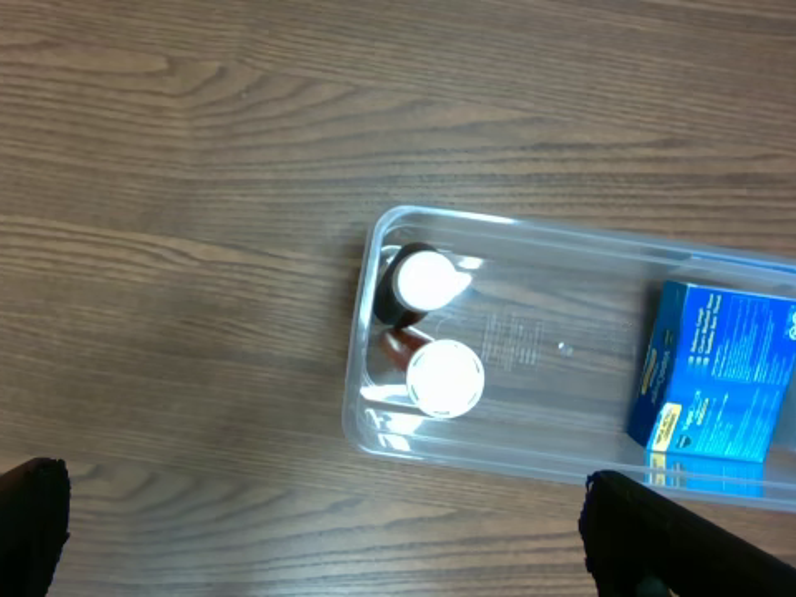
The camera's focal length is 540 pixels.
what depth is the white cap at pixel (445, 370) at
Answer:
around 235 mm
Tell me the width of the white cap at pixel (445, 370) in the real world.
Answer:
around 33 mm
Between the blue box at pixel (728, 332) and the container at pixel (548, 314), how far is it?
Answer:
around 109 mm
